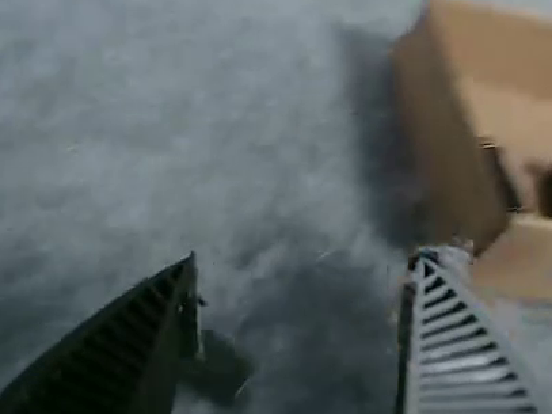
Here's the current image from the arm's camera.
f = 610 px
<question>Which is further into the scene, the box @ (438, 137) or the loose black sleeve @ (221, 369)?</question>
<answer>the box</answer>
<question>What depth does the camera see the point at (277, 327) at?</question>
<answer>230 mm</answer>
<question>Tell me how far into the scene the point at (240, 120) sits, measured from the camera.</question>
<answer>294 mm</answer>
